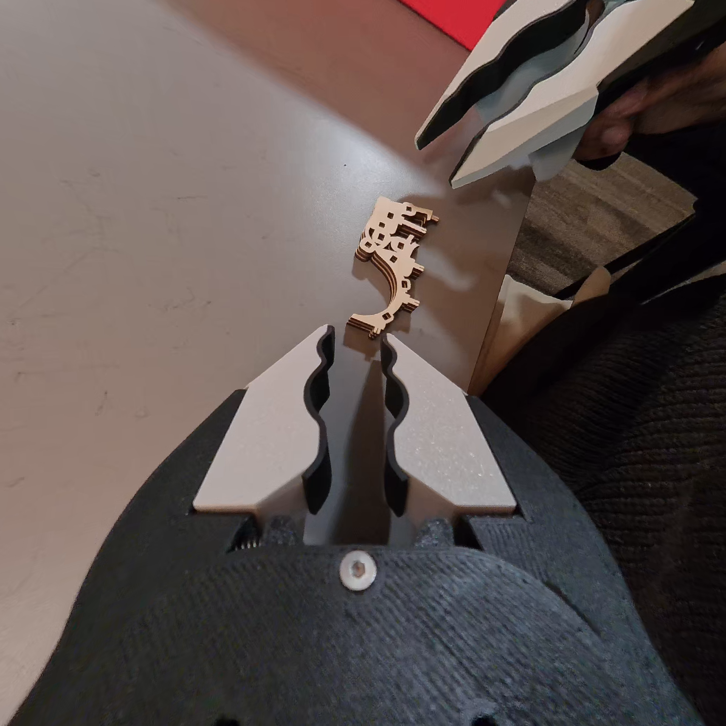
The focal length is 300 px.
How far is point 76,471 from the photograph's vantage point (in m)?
0.119

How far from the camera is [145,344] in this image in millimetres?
137

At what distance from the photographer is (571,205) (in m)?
1.306

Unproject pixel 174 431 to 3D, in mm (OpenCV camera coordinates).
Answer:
(-81, 29, 131)

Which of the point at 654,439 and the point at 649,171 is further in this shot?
the point at 649,171

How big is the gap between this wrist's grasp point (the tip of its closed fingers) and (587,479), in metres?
0.142

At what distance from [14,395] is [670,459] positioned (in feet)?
0.936

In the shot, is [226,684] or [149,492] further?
[149,492]

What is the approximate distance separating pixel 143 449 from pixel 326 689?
0.123m

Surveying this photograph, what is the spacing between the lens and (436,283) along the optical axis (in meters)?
0.181

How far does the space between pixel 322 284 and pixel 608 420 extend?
17.4 cm

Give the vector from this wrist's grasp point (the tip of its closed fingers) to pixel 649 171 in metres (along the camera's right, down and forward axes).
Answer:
(1.424, -0.935, 1.360)

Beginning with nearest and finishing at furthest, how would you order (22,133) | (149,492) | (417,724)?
1. (417,724)
2. (149,492)
3. (22,133)

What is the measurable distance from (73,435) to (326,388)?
108mm

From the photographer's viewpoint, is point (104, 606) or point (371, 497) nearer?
point (104, 606)

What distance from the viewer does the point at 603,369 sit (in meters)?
0.185

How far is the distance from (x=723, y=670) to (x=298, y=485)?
0.564ft

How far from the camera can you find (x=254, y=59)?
0.630 ft

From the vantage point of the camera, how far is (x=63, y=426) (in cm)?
12.2

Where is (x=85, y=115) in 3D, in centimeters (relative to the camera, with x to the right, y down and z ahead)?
(-14.3, -12.7, 15.7)

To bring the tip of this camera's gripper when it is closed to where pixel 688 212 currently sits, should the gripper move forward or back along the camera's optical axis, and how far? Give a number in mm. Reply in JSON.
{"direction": "forward", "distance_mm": 1340}

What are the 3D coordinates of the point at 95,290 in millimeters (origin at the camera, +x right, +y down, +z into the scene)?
(-121, -33, 138)

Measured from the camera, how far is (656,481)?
142 millimetres

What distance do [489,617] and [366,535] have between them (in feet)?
0.337

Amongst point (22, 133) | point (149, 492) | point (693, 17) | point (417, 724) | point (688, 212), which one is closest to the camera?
point (417, 724)

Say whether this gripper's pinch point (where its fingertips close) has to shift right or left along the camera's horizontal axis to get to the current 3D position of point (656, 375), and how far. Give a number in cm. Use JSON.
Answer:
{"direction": "right", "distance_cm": 16.0}

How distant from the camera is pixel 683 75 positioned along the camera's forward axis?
0.141m
